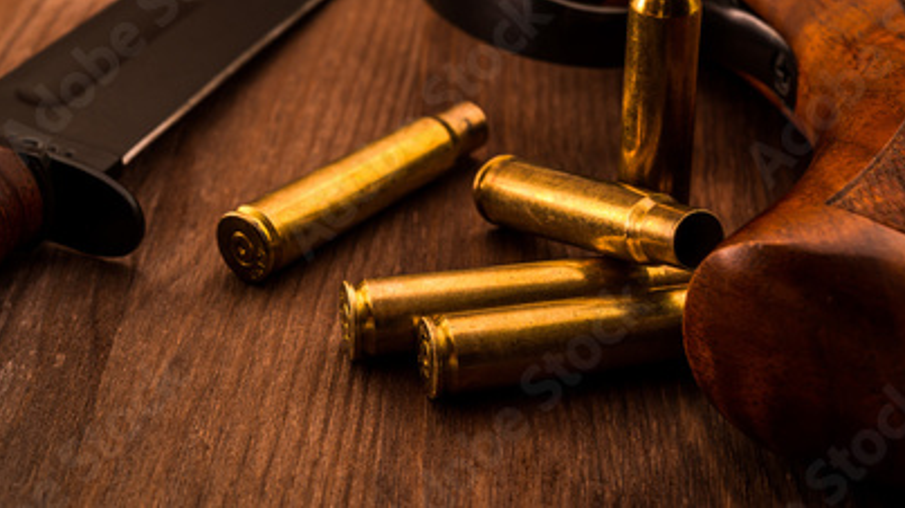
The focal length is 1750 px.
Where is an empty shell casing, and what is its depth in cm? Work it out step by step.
Location: (479, 291)
Opposite edges: (340, 318), (686, 273)
Size in pixels = sqrt((686 - 340)^2 + (318 - 273)^2) = 349 px
Real size ≈ 3.7 cm
Distance from the camera = focal length * real size / size in pixels = 1750 * 3.7 / 349 = 18.6 cm
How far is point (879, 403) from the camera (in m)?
0.155
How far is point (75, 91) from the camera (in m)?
0.210
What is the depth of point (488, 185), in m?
0.199
